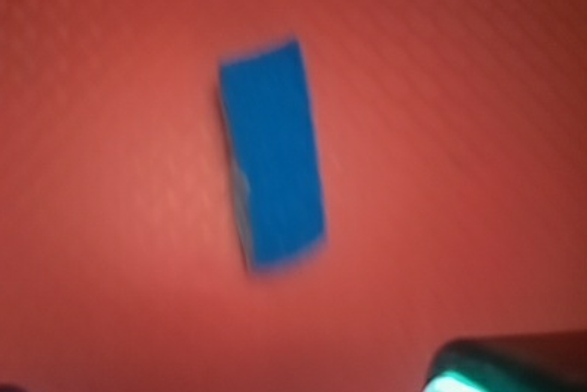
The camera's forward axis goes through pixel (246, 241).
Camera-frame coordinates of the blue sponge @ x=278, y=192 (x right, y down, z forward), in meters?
[0.010, -0.015, 0.154]
